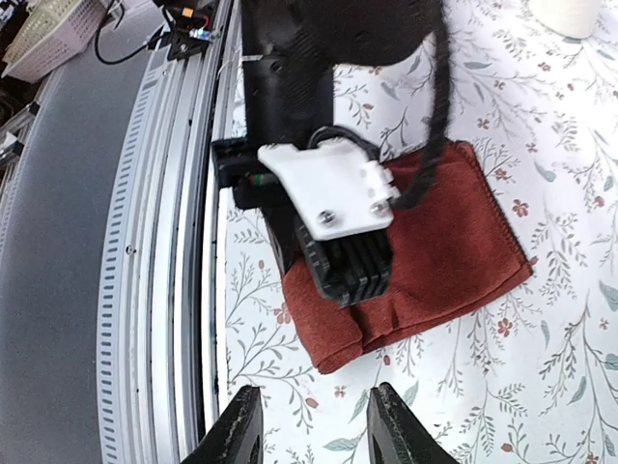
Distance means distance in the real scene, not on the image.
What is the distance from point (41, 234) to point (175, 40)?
0.378 meters

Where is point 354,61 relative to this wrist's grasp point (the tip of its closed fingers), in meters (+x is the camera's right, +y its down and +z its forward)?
(0.014, -0.110, 0.009)

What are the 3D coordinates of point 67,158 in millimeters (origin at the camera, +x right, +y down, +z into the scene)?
(-407, -119, 437)

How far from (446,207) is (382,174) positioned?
125 millimetres

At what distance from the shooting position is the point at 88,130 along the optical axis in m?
0.442

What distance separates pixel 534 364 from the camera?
0.208 meters

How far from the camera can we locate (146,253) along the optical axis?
0.328m

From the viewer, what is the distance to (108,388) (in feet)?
0.943

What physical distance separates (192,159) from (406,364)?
305mm

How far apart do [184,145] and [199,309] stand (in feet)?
0.634

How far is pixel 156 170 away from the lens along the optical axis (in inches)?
14.28

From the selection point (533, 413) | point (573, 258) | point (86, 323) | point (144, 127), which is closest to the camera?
point (533, 413)

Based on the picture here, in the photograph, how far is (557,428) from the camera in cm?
18.3

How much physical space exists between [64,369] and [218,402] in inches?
8.86

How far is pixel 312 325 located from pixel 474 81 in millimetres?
297

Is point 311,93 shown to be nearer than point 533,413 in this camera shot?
Yes

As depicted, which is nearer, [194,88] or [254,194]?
[254,194]

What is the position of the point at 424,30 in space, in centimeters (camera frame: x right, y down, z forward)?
(4.2, -7.4, 10.2)

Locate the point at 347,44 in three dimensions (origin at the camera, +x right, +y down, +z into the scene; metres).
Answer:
(0.012, -0.062, 0.099)

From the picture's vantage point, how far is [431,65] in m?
0.320

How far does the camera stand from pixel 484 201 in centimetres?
24.8

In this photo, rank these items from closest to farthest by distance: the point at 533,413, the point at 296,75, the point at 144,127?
1. the point at 296,75
2. the point at 533,413
3. the point at 144,127

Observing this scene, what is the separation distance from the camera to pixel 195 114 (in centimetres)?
37.9

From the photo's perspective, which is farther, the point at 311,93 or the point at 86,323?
the point at 86,323

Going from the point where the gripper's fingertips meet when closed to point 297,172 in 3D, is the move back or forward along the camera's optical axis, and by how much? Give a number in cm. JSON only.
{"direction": "forward", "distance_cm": 6.0}

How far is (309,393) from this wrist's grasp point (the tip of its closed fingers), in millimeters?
173

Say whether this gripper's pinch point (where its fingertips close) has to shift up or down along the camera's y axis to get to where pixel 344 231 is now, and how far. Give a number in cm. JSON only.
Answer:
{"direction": "up", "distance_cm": 5.2}
